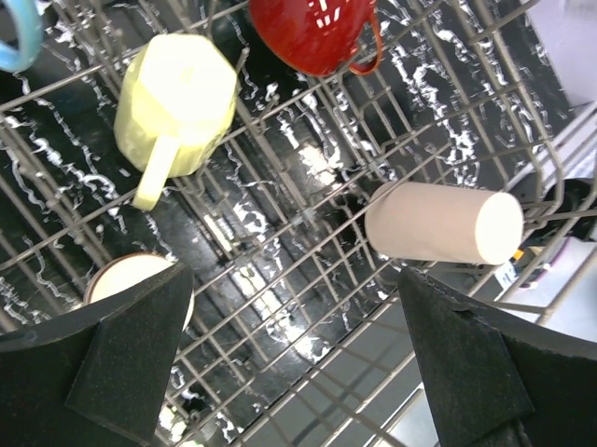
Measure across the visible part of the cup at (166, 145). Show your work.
Real size ≈ 12.8 cm
Edge pixels: (152, 208), (193, 35)
Apparent size = √((193 - 152)² + (208 - 35)²) = 178 px
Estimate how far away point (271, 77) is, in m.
0.42
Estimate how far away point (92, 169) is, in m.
0.35
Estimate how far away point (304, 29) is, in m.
0.32
